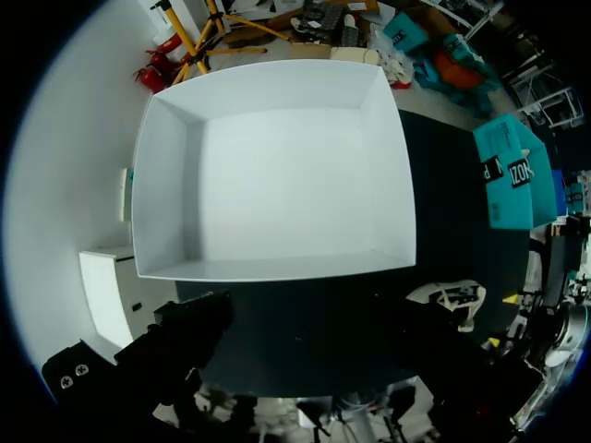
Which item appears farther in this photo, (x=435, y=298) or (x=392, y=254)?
(x=435, y=298)

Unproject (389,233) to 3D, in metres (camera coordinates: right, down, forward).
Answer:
(0.130, 0.008, 0.278)

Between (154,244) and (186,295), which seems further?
(186,295)

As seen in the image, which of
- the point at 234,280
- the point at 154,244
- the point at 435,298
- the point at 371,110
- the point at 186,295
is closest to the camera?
the point at 234,280

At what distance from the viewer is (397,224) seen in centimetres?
24.8

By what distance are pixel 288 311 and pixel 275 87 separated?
403 millimetres

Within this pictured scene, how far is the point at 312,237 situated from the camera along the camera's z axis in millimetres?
344

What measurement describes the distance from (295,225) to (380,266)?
0.170m

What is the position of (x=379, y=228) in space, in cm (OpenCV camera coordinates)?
(12.9, -0.1, 31.9)

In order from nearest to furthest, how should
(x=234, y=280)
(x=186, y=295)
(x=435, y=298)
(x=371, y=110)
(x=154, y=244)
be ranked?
(x=234, y=280)
(x=154, y=244)
(x=371, y=110)
(x=435, y=298)
(x=186, y=295)

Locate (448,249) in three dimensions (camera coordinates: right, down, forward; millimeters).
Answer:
(327, 47, 353)

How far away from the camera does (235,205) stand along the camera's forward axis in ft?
1.113

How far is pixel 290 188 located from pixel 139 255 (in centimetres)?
27.5

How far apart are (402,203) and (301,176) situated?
7.18 inches

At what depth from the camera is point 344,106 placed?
33.3 centimetres

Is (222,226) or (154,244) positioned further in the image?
(222,226)

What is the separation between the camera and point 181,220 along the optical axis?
33.1 cm

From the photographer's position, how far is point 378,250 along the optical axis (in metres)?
0.325

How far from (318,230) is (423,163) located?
0.898 ft

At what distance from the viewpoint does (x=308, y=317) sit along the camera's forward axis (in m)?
0.347

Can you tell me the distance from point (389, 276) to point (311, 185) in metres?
0.229

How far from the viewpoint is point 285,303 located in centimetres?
34.6

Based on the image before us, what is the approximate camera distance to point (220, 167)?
1.105ft
